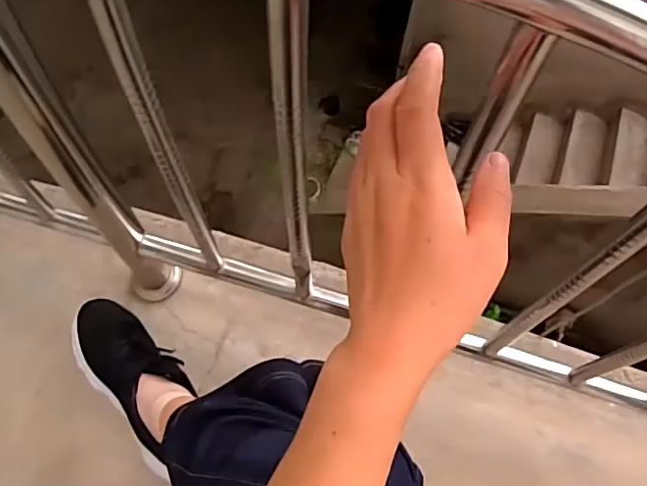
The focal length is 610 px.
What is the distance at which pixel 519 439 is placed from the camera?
33.78 inches

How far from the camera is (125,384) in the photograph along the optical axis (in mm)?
622

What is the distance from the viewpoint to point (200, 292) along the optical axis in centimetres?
97.4

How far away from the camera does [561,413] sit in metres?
0.871

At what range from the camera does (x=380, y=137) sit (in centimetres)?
28.5

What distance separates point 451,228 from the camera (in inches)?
10.29

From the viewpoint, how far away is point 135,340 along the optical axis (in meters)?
0.677

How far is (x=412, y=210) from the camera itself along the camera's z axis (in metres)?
0.261

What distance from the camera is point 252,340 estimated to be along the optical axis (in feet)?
2.985
